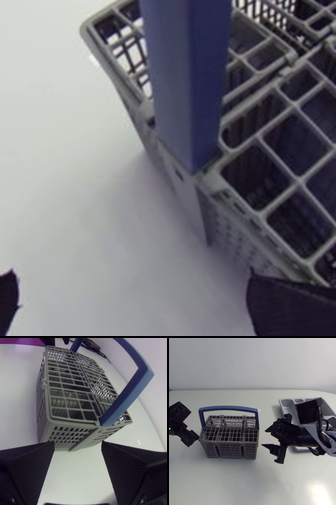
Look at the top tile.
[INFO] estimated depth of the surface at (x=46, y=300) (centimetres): 22.2
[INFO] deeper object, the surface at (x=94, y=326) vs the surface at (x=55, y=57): surface at (x=55, y=57)
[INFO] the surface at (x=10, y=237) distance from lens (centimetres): 24.2
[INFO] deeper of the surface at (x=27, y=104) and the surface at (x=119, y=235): surface at (x=27, y=104)
